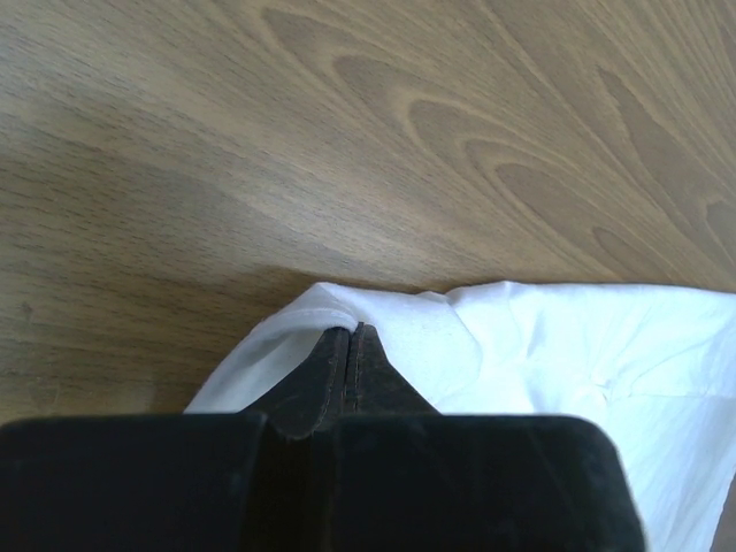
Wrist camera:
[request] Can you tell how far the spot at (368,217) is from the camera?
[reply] 175 mm.
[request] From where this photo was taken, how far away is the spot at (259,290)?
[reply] 157 mm.
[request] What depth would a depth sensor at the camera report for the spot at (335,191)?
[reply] 165 mm.
